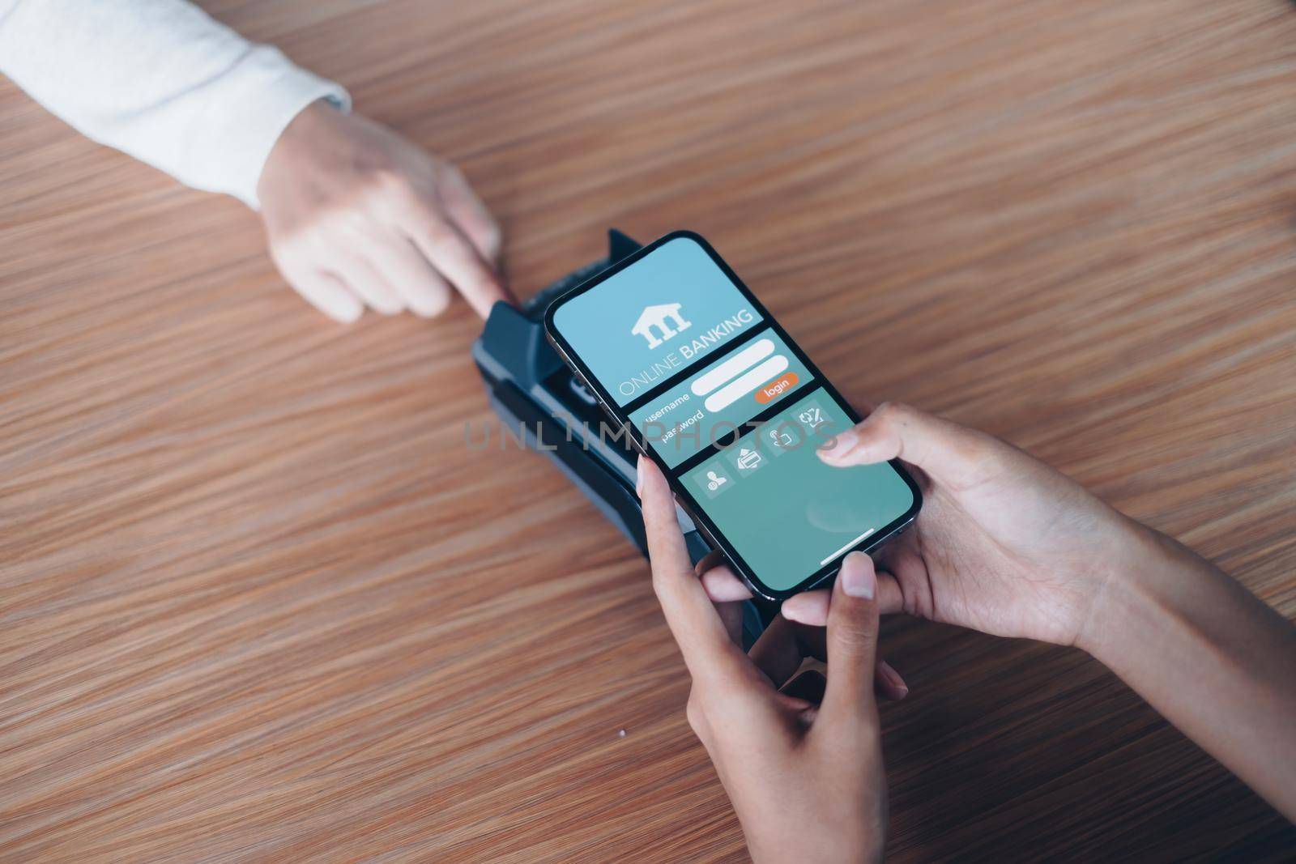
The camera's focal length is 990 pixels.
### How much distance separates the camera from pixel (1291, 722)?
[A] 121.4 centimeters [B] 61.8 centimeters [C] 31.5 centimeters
[C]

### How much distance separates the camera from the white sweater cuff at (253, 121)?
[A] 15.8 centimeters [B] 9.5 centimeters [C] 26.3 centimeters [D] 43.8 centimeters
[D]

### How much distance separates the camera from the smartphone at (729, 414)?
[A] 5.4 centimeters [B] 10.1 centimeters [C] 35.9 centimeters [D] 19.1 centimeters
[C]

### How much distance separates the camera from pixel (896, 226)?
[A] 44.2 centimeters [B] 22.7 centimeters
[A]

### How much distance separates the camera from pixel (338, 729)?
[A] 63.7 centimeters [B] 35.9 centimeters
[B]

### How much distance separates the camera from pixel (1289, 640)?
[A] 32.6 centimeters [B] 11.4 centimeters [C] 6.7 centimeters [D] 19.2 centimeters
[A]

